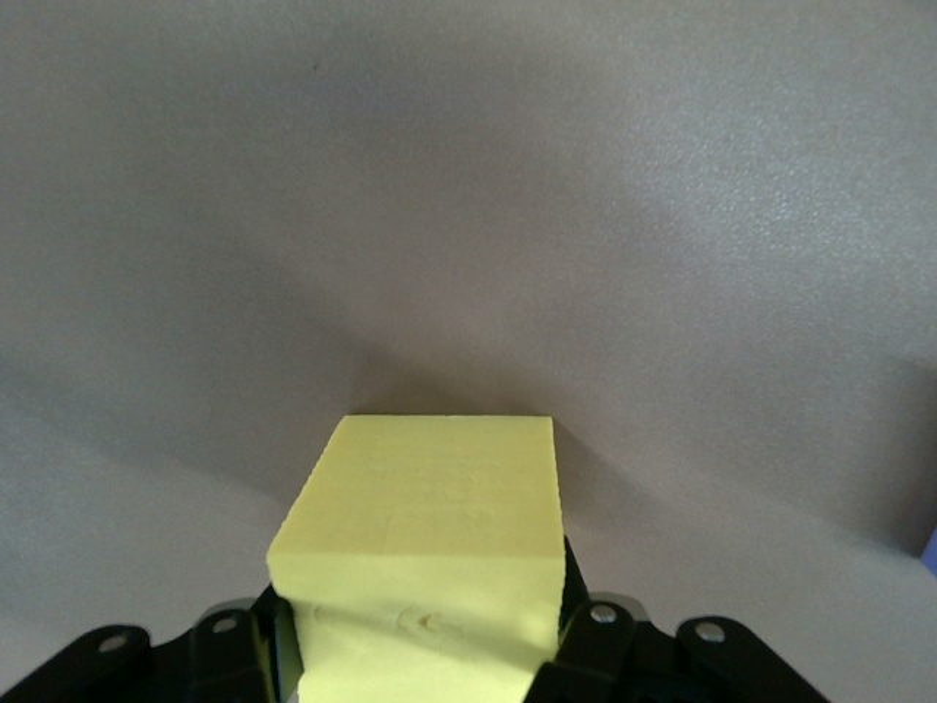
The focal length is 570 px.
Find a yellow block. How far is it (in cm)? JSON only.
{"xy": [415, 557], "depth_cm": 11.3}
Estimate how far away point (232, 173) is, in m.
0.148
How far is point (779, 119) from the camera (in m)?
0.132
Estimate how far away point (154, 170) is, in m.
0.149
